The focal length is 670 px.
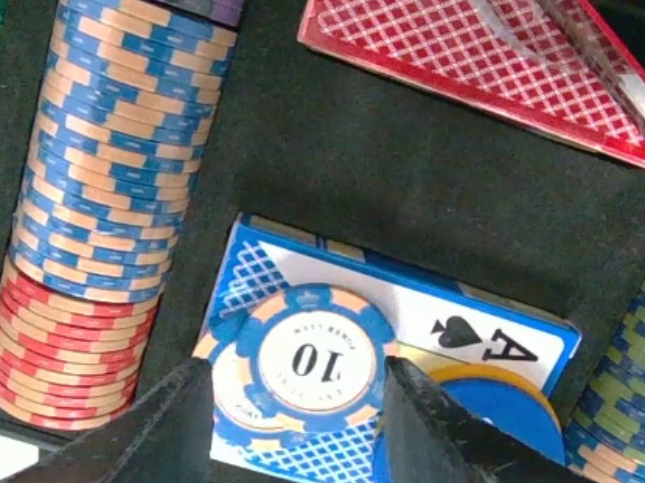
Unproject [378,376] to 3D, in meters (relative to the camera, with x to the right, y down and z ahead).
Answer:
(0.014, 0.034, 0.164)

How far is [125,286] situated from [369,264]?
58 millimetres

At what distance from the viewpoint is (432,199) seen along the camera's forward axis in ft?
0.542

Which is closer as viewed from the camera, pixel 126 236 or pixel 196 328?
pixel 126 236

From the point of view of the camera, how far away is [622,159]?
159 millimetres

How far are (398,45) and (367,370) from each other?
7.6cm

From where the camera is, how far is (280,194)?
164mm

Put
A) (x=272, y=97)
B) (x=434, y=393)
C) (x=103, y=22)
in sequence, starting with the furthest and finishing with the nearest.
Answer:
(x=272, y=97), (x=103, y=22), (x=434, y=393)

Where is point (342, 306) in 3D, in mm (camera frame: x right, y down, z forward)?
(5, 16, 160)

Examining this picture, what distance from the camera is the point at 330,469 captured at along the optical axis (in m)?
0.175

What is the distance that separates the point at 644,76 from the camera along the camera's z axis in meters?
0.134

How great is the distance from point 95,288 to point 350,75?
0.252 ft

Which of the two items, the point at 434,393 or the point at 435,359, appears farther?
the point at 435,359

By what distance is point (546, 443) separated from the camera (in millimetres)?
165

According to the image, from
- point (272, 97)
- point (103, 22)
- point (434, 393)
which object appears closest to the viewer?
point (434, 393)

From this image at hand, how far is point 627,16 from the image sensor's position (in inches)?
5.17

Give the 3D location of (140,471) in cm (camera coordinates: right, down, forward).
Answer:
(-2.3, 2.9, 8.0)

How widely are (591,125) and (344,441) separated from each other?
9.7 centimetres

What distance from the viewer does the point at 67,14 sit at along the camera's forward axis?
14.0cm

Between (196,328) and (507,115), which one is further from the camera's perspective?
(196,328)

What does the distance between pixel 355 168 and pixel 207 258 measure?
0.142 ft

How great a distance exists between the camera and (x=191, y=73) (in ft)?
0.476
